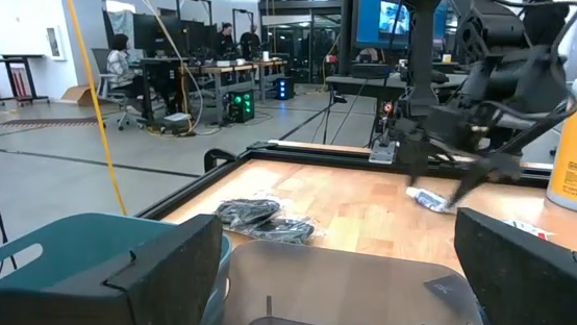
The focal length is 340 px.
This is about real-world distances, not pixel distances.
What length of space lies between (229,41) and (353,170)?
5.175m

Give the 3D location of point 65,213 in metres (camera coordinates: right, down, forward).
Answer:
(-1.524, 0.345, 2.369)

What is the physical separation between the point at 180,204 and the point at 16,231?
218.1 centimetres

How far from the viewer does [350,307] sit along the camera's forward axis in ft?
1.004

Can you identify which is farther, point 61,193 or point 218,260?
point 61,193

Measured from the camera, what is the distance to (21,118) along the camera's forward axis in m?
5.226

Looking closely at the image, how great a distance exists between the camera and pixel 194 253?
85 millimetres

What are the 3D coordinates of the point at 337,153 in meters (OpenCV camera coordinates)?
(0.118, -0.021, 0.793)

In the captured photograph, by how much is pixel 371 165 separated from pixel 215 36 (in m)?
5.003

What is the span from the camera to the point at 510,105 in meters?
0.400

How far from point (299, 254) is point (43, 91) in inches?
290.07

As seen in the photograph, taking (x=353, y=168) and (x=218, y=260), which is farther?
(x=353, y=168)

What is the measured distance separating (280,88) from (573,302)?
5973 mm

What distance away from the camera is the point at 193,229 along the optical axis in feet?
0.288

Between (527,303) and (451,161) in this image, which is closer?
(527,303)

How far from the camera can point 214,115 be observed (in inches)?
195.14

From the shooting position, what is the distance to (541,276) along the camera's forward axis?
0.224 feet

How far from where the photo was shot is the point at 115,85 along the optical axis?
176.70 inches

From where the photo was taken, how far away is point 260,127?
15.116 ft

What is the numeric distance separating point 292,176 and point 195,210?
0.218 metres

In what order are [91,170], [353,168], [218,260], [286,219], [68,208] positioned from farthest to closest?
[91,170] → [68,208] → [353,168] → [286,219] → [218,260]

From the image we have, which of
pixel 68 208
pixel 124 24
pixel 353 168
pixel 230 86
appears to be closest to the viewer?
pixel 353 168

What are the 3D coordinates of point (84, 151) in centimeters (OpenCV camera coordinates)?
(-218.9, -11.9, 372.4)
